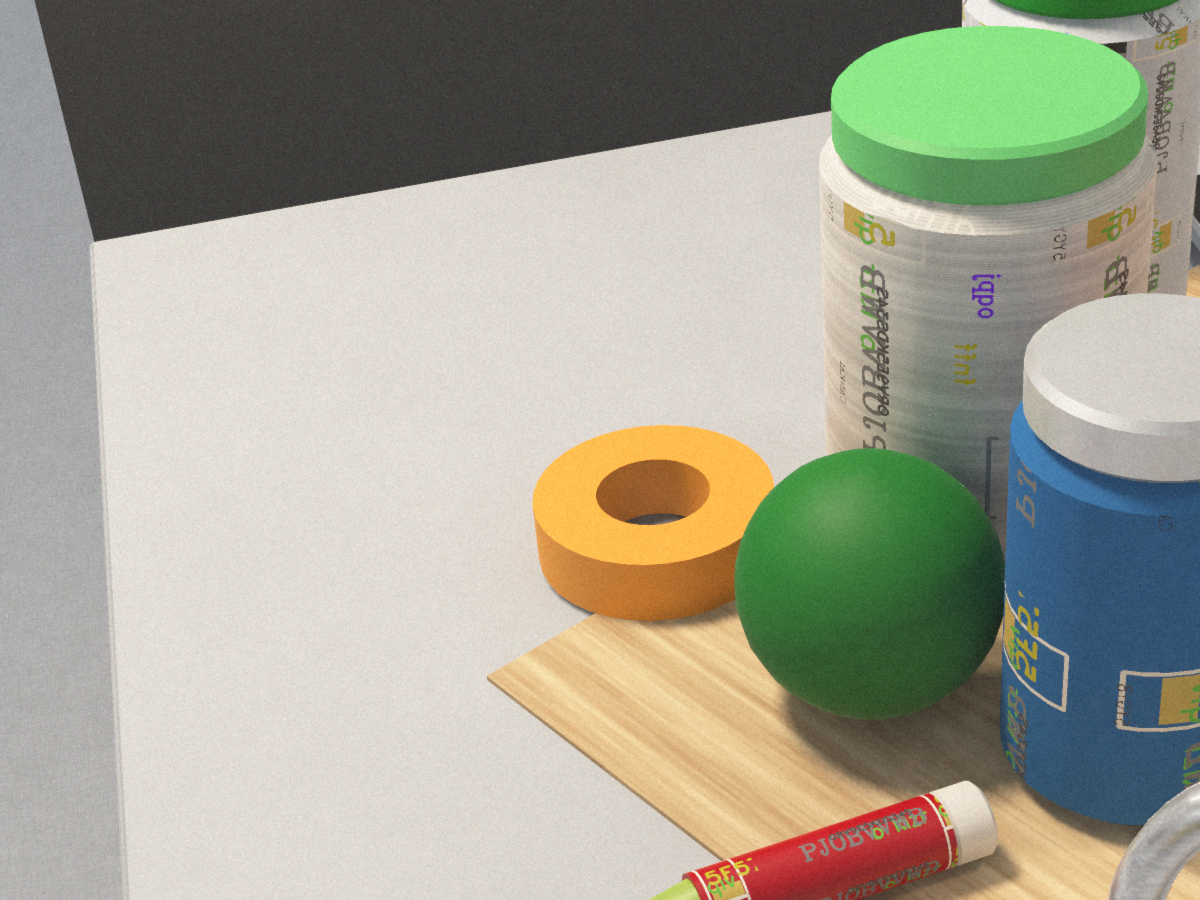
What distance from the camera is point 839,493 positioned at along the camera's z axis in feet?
1.574

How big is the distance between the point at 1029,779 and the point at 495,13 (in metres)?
0.543

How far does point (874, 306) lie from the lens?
19.88 inches

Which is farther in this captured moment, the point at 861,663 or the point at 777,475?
the point at 777,475

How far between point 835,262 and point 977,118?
0.053 m

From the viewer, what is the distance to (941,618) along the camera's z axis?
472mm

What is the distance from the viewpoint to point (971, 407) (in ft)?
1.659

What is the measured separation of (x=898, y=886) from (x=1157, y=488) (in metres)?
0.112

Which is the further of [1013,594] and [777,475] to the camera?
[777,475]

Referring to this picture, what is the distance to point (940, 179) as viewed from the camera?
1.567ft

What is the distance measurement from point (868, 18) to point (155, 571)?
513 mm

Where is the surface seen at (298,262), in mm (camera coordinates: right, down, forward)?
(-110, -69, 744)

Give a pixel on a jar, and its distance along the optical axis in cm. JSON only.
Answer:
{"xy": [971, 232], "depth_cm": 47.9}

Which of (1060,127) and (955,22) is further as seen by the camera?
(955,22)

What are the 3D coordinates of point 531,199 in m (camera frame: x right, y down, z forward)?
(-0.026, -0.095, 0.771)

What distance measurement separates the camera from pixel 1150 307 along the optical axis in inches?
17.57

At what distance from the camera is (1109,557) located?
1.398ft

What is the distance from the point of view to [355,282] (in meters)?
0.728
